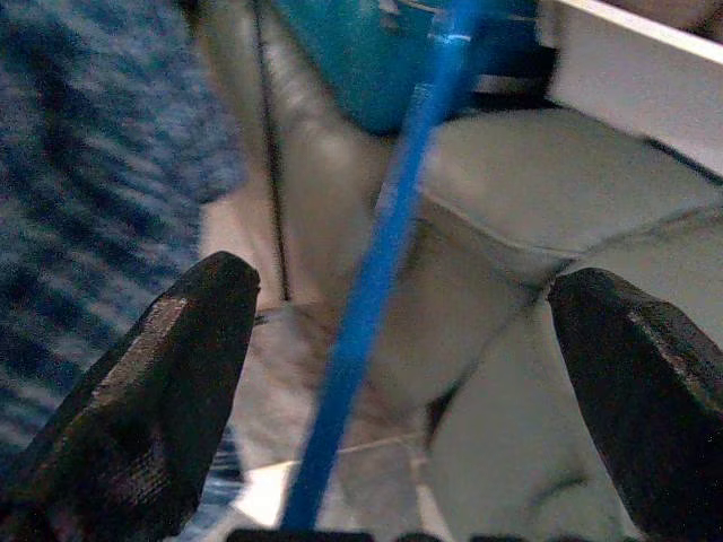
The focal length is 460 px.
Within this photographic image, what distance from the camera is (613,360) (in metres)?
0.08

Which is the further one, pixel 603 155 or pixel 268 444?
pixel 268 444

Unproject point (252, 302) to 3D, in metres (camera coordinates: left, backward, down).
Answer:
(0.025, -0.102, 0.008)

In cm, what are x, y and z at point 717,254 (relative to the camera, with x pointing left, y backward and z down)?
(-29.4, -37.4, -0.9)

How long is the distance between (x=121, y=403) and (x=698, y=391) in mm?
77

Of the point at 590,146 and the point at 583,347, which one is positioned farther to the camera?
the point at 590,146

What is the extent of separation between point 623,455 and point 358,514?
30.39 inches

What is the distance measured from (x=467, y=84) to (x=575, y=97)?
0.13 m

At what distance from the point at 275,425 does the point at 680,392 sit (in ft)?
2.69

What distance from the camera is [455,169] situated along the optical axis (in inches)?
17.25

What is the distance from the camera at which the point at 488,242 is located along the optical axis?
15.91 inches

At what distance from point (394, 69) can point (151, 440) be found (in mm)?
523

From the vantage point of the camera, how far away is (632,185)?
0.42 m

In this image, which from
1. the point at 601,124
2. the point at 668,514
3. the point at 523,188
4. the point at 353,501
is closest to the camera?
the point at 668,514

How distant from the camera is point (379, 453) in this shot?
2.675ft

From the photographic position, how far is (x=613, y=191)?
0.41 meters

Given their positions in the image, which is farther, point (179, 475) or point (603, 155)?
point (603, 155)

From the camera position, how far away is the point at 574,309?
0.304 feet

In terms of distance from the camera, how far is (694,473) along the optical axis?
0.06 m

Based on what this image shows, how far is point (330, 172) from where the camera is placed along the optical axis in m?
0.63

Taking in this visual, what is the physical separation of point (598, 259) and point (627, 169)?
13.4cm

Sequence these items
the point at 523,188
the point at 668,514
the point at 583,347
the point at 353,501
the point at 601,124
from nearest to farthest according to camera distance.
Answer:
the point at 668,514
the point at 583,347
the point at 523,188
the point at 601,124
the point at 353,501

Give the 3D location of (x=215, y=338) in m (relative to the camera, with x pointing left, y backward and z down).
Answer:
(0.025, -0.077, 0.012)
